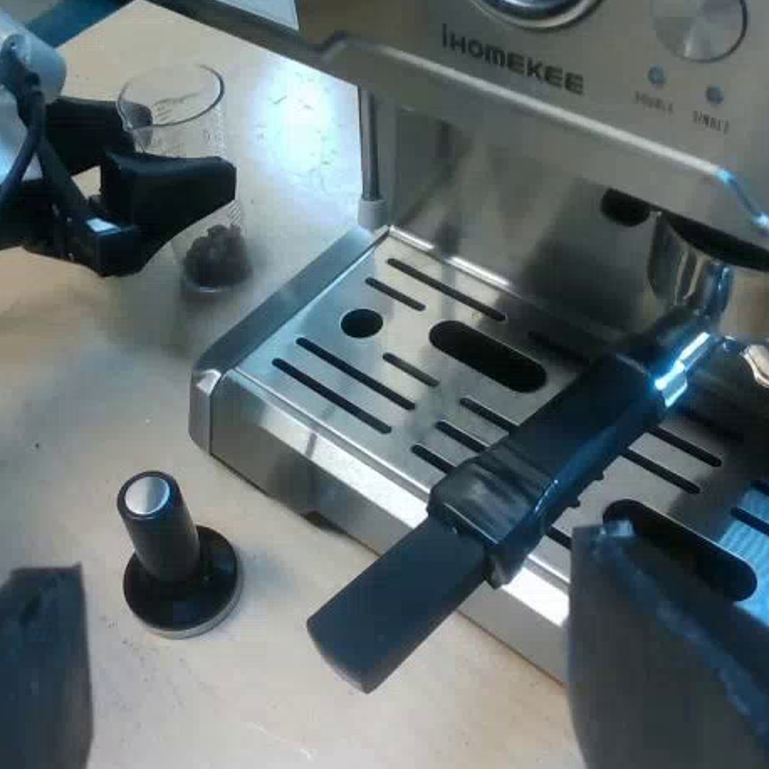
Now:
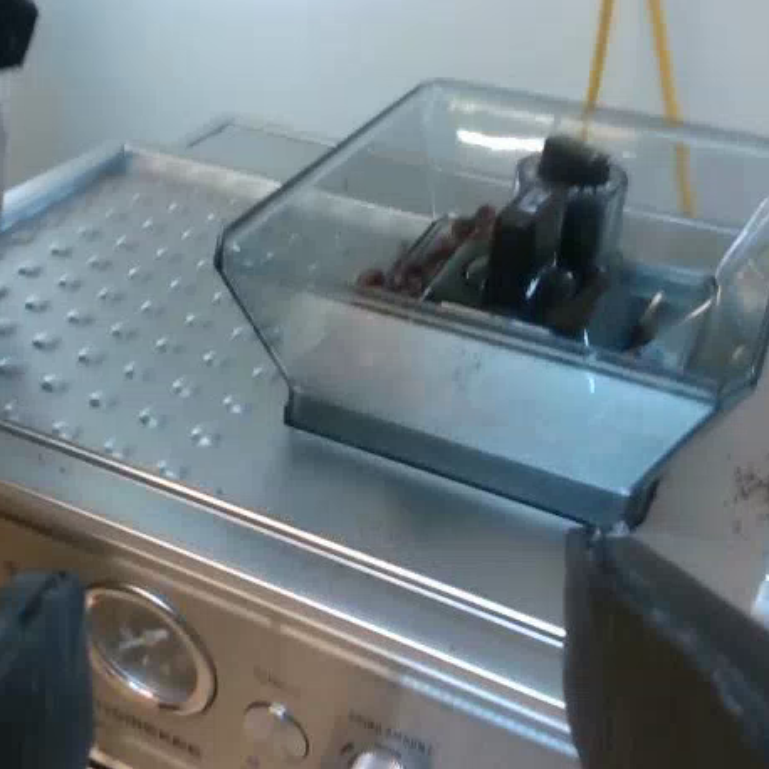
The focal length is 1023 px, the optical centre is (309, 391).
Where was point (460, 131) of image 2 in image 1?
out of view
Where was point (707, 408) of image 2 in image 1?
out of view
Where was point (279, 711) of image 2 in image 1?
out of view
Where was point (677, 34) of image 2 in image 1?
out of view
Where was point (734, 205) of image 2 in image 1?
out of view
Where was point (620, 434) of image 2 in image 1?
out of view
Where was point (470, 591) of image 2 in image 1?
out of view
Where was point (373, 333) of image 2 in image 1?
out of view
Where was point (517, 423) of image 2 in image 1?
out of view
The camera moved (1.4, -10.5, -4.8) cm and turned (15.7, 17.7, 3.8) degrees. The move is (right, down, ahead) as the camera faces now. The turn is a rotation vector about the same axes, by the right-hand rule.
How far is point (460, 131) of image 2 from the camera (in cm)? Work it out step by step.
Match in image 1: out of view, so can't triangulate
Depth by eye ~ 37.4 cm
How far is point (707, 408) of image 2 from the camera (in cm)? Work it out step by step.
Match in image 1: out of view, so can't triangulate
Depth by eye ~ 22.2 cm
